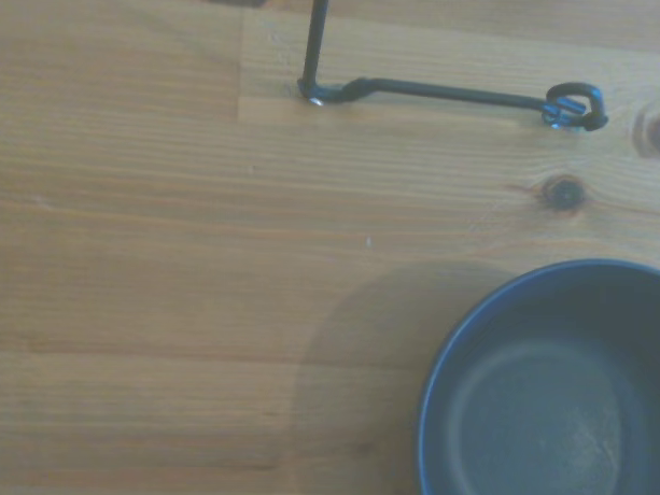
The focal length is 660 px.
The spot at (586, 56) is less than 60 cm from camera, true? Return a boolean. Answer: true
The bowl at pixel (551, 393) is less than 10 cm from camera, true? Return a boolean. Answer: false
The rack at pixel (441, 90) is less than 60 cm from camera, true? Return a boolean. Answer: true
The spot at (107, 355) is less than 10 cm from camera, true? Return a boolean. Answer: false
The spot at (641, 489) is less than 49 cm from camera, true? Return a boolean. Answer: true
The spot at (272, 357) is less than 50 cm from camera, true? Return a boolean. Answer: true
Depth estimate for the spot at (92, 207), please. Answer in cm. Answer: 24.8
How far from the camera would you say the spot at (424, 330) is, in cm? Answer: 25.6
